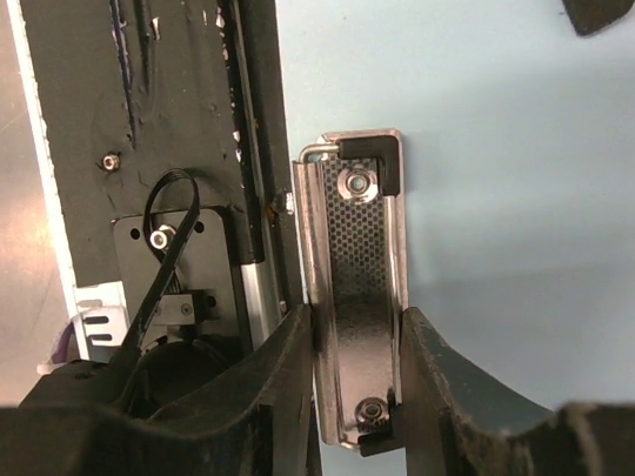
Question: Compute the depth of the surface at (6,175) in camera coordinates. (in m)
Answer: About 0.320 m from the camera.

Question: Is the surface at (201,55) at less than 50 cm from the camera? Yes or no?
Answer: Yes

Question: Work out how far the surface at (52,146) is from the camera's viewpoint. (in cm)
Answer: Close to 30.4 cm.

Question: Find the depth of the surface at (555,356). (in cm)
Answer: Approximately 23.1 cm.

